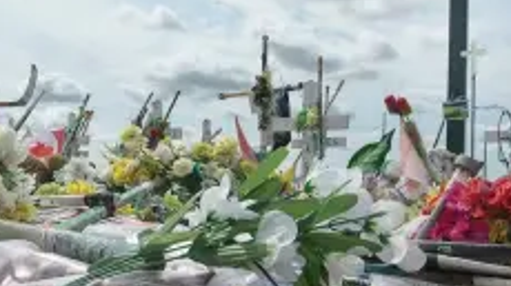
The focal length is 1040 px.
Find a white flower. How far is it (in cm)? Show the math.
Location: (218, 205)
Opposite edges: (185, 216), (252, 202)
Span in pixels = √((252 − 185)² + (216 − 202)²) = 68 px
Real span ≈ 8.2 cm
Depth = focal length × real span / span in pixels = 1040 × 8.2 / 68 = 125.4 cm
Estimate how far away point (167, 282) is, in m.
1.407
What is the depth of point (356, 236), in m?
1.263
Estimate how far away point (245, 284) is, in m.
1.481
